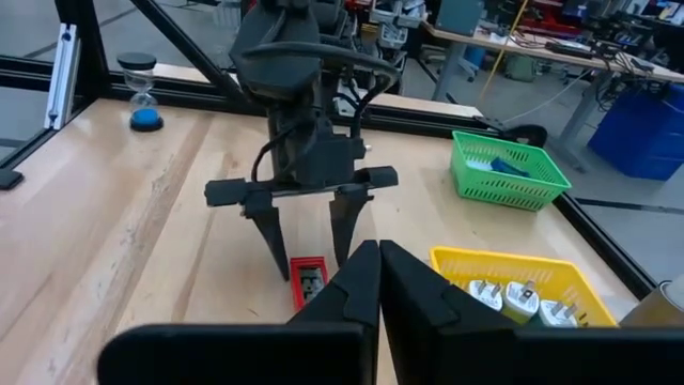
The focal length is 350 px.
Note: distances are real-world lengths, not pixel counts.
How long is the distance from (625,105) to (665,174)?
628 millimetres

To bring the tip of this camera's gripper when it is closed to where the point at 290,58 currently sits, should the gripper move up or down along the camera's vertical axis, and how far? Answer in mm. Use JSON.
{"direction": "up", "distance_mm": 113}

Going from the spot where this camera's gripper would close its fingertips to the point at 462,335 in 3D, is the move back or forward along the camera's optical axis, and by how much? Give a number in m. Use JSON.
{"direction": "back", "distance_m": 0.061}

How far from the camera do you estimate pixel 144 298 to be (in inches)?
11.56

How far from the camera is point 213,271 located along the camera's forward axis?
0.329m

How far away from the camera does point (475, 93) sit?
344.0 cm

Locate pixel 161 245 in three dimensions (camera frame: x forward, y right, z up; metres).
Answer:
(0.342, -0.181, -0.049)

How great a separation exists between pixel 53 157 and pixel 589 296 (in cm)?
60.3

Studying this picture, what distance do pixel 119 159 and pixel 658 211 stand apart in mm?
3133

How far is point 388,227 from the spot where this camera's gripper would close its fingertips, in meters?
0.319

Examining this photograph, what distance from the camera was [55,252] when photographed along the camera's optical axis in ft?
1.029

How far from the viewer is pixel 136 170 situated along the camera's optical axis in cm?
42.5

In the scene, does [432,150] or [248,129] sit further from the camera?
[432,150]

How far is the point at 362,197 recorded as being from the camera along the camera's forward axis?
12.90 inches

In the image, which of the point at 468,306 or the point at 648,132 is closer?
the point at 468,306

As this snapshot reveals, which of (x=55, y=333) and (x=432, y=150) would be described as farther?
(x=432, y=150)

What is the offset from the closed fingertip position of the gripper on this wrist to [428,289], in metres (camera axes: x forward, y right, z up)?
(-0.037, 0.007, -0.001)

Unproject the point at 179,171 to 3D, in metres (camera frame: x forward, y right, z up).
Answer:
(0.438, -0.210, 0.031)

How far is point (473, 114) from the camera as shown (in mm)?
734

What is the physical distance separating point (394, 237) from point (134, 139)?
37.9cm

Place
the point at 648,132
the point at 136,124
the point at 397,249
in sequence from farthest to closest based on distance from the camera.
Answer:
the point at 648,132 → the point at 136,124 → the point at 397,249

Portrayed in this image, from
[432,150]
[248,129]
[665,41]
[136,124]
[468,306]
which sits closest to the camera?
[468,306]

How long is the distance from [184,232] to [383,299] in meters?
0.323

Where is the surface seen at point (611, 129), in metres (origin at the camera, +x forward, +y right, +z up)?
(2.850, 2.221, 0.546)

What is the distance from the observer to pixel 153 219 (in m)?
0.367

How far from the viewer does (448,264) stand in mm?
331

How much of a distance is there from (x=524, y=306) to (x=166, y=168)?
43.2 centimetres
